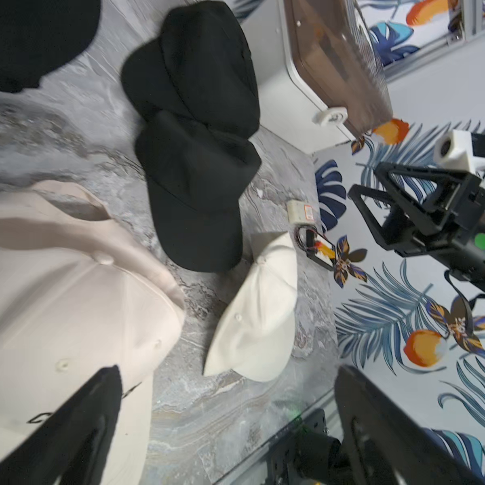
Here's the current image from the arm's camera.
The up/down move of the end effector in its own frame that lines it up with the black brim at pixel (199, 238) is 9 cm down.
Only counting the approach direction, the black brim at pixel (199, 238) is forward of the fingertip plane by 27 cm.
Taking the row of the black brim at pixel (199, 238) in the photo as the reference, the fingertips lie below it.
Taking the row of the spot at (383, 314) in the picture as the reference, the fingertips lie below it.
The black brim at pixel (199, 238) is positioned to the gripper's left.
